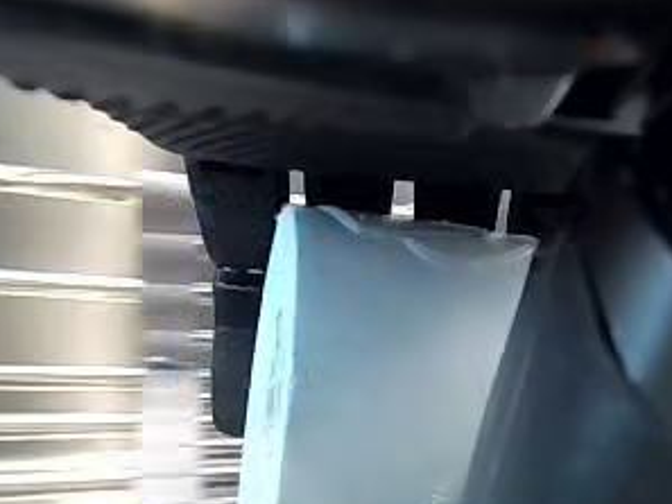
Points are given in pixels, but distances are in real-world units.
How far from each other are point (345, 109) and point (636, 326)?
3.1cm

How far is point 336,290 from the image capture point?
9.3 centimetres

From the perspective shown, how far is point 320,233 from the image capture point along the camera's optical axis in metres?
0.100

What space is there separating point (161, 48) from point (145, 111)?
0.016 metres

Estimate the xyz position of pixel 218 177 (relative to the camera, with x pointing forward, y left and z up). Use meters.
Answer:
(0.127, 0.020, 0.012)

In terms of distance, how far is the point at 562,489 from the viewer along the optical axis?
0.175 ft

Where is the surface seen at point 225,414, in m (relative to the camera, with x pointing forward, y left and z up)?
(0.139, 0.022, -0.033)

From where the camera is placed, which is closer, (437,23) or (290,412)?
(437,23)

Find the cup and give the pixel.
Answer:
[367,432]

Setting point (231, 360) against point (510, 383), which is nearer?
point (510, 383)

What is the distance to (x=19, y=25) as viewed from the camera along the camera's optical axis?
59mm

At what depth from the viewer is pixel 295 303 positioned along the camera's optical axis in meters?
0.094

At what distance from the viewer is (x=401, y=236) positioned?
98 mm

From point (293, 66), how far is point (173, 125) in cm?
3.3

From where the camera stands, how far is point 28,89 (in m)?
0.069

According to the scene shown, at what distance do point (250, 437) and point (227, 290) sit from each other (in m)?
0.033

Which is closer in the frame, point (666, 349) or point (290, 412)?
point (666, 349)

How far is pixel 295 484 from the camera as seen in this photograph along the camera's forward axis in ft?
0.270
